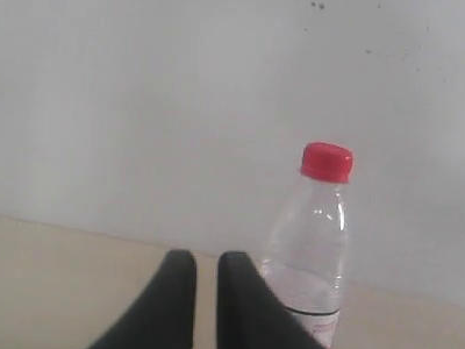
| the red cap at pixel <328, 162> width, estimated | 33 millimetres |
